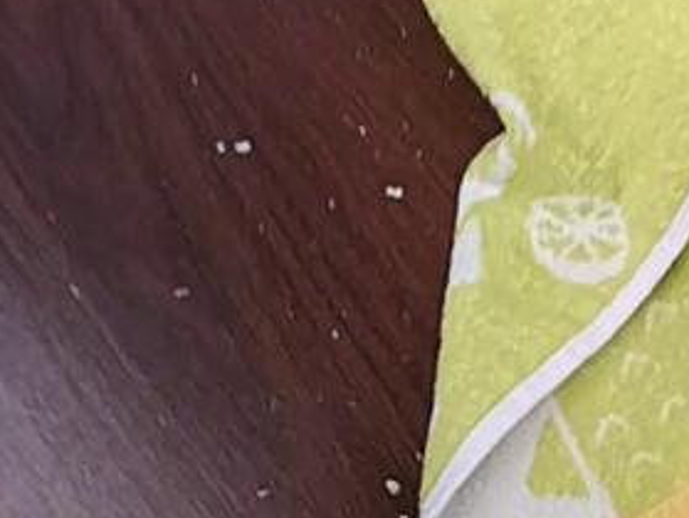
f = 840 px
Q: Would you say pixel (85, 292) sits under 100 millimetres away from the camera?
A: No.
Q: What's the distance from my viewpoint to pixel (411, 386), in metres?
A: 0.234 metres.
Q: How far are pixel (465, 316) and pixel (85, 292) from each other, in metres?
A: 0.114 metres.
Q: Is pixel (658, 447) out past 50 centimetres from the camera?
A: No.
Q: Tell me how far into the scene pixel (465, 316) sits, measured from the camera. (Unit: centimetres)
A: 23.6 centimetres.
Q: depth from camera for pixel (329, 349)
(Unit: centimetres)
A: 23.9 centimetres.
